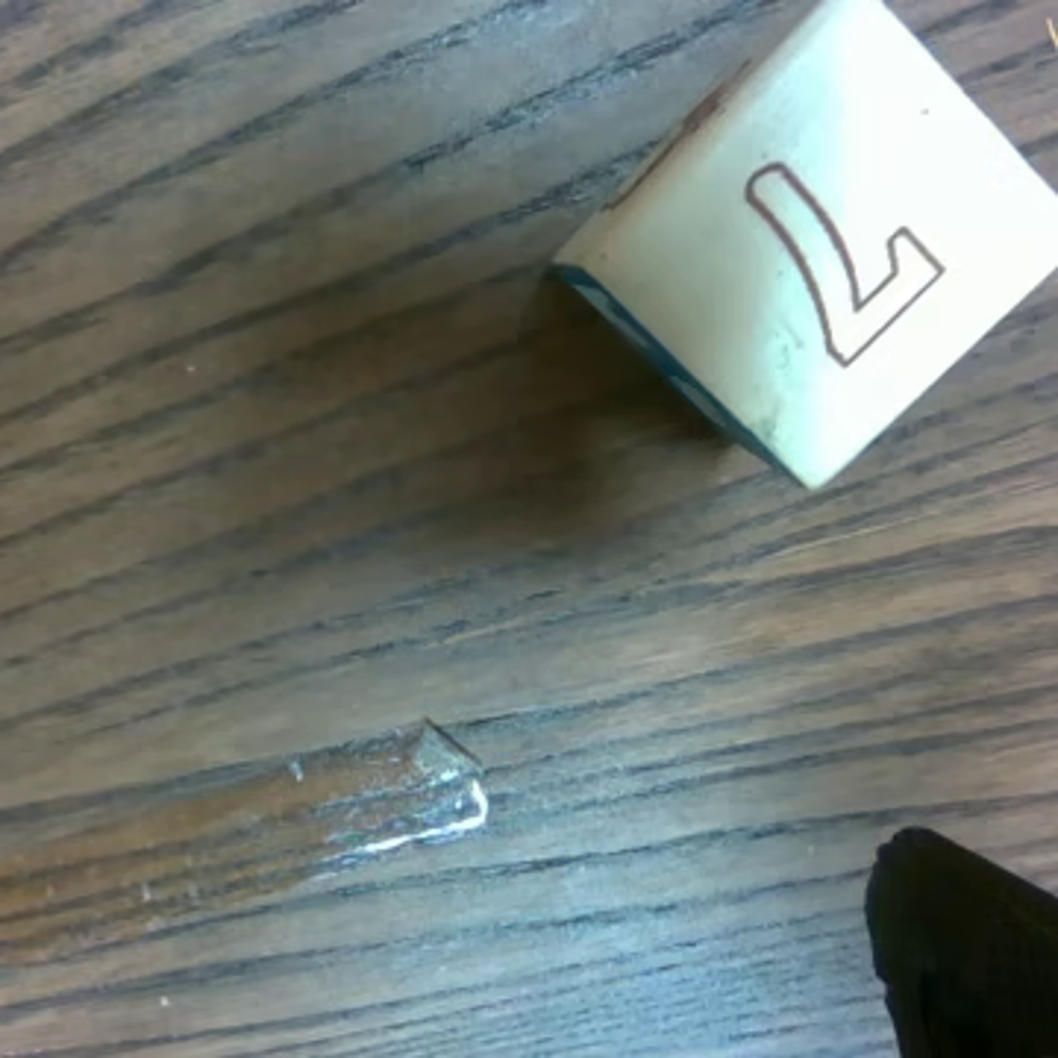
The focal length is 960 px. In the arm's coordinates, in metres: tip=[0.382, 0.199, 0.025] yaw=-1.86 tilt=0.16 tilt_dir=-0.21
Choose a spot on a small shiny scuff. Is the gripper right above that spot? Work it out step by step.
Small shiny scuff: at (398, 800)
Going straight down, the gripper lands at: (418, 730)
Gap right in the image ≈ -0.002 m
Gap up in the image ≈ -0.010 m
Image right, in the arm's axes = (cos(yaw), sin(yaw)) = (cos(-1.86), sin(-1.86)) = (-0.285, -0.958)
Image up, in the arm's axes = (-sin(yaw), cos(yaw)) = (0.958, -0.285)
Move = gap right * image right + gap up * image up = -0.002 * (-0.285, -0.958) + (-0.010) * (0.958, -0.285) = (-0.009, 0.005) m
Target = tip + move = (0.382, 0.199) + (-0.009, 0.005) = (0.373, 0.204) m
Distance to move = sqrt((-0.009)^2 + 0.005^2) = 0.010 m
Lined up (within 0.02 m)? 0.010 < 0.02, so yes
